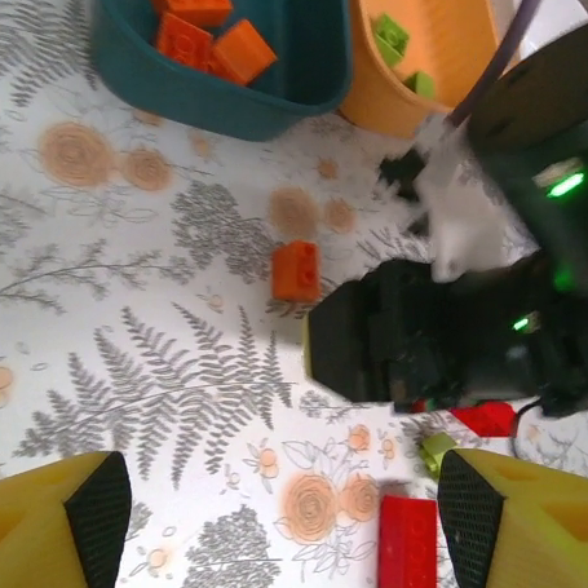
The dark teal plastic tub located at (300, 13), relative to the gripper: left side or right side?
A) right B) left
A
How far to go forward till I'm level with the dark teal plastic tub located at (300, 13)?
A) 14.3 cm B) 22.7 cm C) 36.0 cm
C
